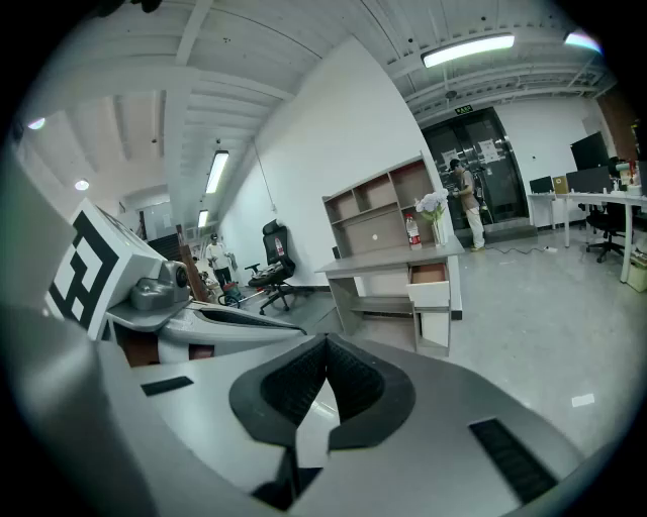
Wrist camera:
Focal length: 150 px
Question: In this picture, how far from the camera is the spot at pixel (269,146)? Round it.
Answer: 1.8 metres

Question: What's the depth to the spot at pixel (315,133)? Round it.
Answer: 1.3 metres

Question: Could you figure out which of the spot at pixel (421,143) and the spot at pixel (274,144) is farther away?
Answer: the spot at pixel (274,144)

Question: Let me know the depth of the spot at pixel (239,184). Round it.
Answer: 2.6 metres

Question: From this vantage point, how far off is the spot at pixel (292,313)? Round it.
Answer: 1.7 metres

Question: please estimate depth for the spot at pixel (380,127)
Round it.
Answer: 0.9 metres

